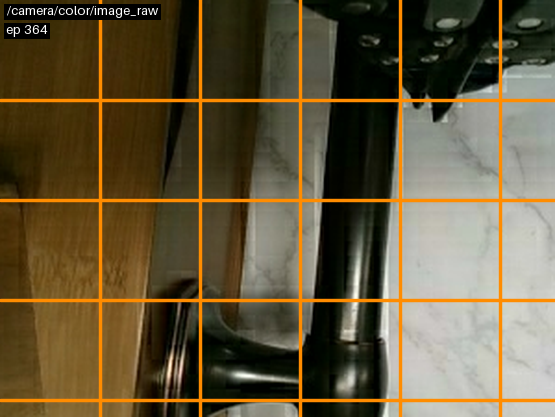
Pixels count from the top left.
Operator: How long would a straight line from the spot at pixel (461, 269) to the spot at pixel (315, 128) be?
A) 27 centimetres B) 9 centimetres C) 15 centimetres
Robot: B
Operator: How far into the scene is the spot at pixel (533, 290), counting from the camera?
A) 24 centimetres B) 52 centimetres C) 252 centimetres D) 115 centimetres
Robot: A
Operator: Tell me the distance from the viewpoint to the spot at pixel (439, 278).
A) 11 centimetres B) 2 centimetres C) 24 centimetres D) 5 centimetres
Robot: C
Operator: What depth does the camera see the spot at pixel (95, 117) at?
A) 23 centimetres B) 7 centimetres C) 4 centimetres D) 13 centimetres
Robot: D
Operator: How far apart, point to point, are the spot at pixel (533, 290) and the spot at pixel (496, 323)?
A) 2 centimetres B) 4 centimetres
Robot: A
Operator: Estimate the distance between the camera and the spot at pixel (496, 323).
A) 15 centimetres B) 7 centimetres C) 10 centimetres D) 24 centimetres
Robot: D
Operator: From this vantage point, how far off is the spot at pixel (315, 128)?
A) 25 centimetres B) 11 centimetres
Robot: A
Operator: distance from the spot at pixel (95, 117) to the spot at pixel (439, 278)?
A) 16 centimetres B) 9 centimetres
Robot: A
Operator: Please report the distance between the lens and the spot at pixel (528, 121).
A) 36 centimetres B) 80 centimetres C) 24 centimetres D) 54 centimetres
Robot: C
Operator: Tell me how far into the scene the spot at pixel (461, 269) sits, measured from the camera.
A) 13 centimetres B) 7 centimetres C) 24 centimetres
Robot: C
